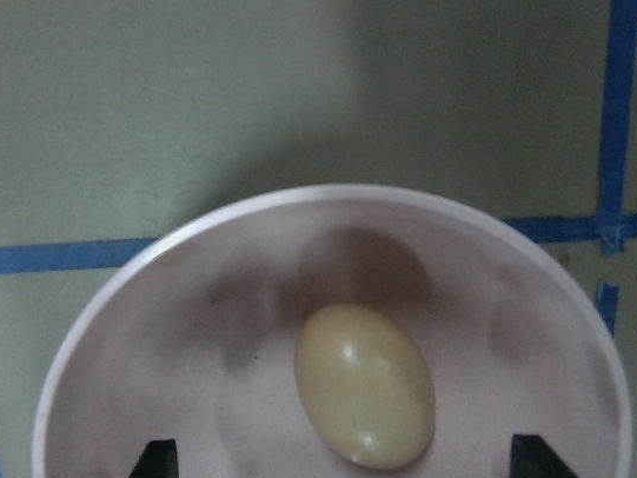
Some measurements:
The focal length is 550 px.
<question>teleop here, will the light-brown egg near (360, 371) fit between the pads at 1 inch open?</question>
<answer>No.</answer>
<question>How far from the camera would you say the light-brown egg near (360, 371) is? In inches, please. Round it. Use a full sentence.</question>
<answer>In camera coordinates, the light-brown egg near (360, 371) has a depth of 7 inches.</answer>
